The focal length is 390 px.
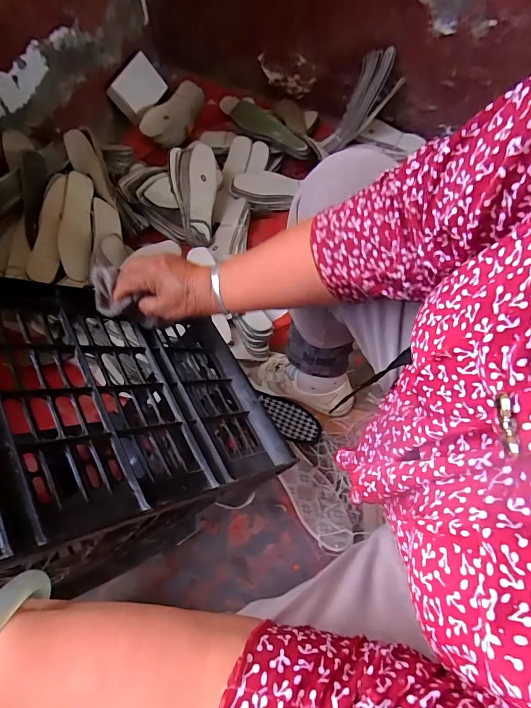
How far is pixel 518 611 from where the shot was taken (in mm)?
151

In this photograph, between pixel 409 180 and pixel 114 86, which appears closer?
pixel 409 180

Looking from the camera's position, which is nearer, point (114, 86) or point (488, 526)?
point (488, 526)

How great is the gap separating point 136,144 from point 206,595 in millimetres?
1104

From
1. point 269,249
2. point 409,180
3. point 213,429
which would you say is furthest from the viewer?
point 213,429

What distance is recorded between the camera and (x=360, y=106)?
1.034 meters

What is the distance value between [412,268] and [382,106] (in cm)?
94.2

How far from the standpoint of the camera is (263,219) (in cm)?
99.0

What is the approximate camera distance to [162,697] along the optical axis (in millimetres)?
161

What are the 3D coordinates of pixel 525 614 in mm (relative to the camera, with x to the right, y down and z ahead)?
(100, 101, 149)

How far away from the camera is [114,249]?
0.817 metres

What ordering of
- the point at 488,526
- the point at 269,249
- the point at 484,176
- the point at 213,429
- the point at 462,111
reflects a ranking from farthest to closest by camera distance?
the point at 462,111, the point at 213,429, the point at 269,249, the point at 484,176, the point at 488,526

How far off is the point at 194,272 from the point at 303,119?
0.957 m

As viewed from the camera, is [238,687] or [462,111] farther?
[462,111]

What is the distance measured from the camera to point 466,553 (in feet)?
0.604

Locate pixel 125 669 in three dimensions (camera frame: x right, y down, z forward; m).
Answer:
(-0.066, 0.148, 0.165)

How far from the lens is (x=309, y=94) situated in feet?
3.837

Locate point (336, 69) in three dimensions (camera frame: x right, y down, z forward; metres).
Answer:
(0.182, -0.747, 1.113)

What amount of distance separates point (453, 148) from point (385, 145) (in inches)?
36.70

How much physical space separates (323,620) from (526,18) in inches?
44.87

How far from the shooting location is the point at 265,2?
1.040 meters

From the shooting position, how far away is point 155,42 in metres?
1.212

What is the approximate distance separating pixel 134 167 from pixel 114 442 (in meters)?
0.794
